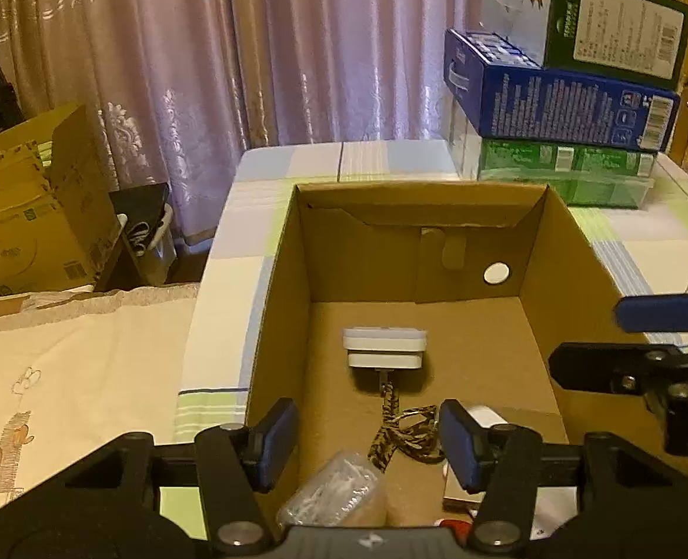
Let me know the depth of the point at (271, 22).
Roughly 121.4 cm from the viewpoint.
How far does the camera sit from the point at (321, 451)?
30.5 cm from the camera.
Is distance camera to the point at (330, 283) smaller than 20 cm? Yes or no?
No
